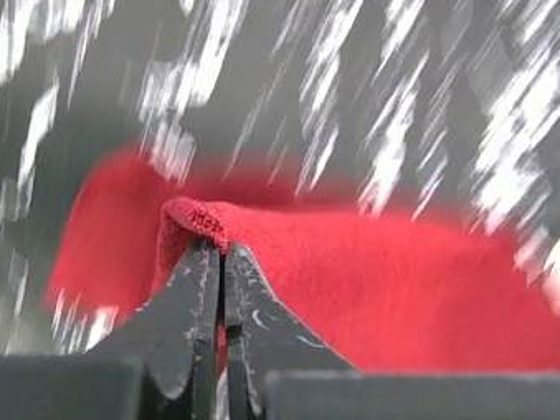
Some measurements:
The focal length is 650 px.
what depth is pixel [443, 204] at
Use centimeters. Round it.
52

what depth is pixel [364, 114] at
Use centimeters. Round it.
51

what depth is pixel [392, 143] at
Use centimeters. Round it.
51

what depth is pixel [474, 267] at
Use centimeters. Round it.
46

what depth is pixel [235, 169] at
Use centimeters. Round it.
46

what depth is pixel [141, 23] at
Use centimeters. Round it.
46

